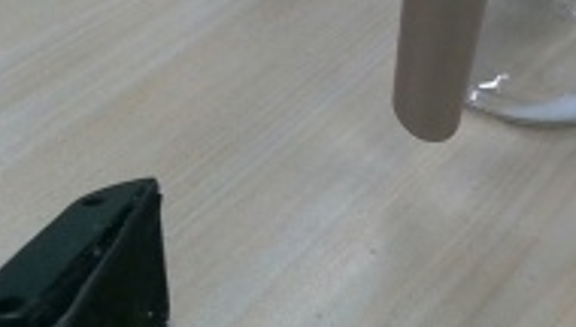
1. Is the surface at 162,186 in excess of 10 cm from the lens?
Yes
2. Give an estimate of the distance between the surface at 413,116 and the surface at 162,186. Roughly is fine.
7 cm
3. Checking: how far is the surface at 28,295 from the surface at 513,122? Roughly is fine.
15 cm
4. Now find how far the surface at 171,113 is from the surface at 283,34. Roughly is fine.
5 cm
